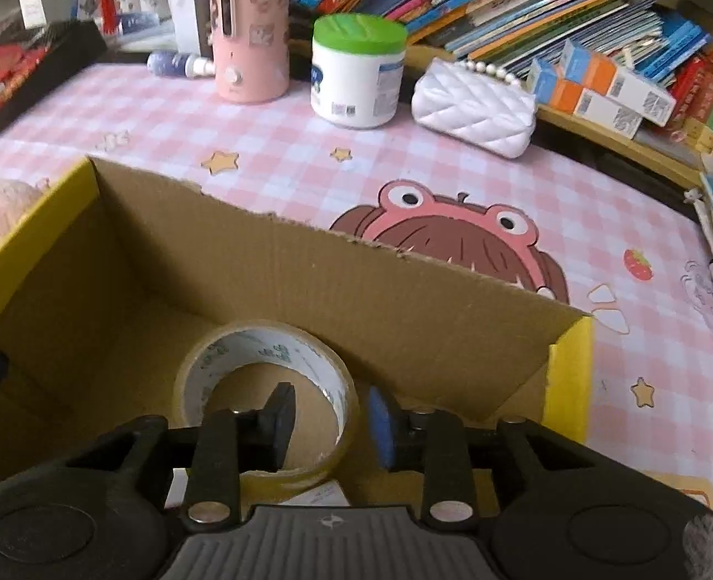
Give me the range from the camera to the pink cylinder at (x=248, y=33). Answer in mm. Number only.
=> 345
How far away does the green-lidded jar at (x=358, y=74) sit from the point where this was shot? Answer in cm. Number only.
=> 34.4
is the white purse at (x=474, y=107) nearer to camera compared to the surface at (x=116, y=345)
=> No.
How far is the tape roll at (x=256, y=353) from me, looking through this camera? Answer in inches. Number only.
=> 8.8
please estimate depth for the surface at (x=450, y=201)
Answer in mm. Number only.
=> 346
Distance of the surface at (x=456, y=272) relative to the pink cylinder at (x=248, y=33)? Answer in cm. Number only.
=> 34.9
